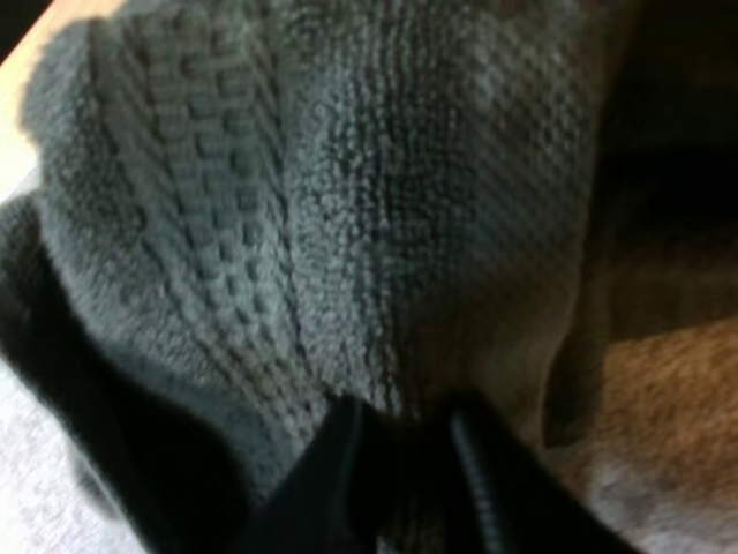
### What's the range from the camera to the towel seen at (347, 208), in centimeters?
Approximately 11.5 cm.

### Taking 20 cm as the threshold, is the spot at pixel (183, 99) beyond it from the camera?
no

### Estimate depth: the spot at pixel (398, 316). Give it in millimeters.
Maybe 115 mm.

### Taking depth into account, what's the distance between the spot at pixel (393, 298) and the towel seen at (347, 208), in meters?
About 0.017 m apart.

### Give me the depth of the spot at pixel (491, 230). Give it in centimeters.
I'd say 11.8 cm.

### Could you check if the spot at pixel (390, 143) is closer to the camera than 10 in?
yes

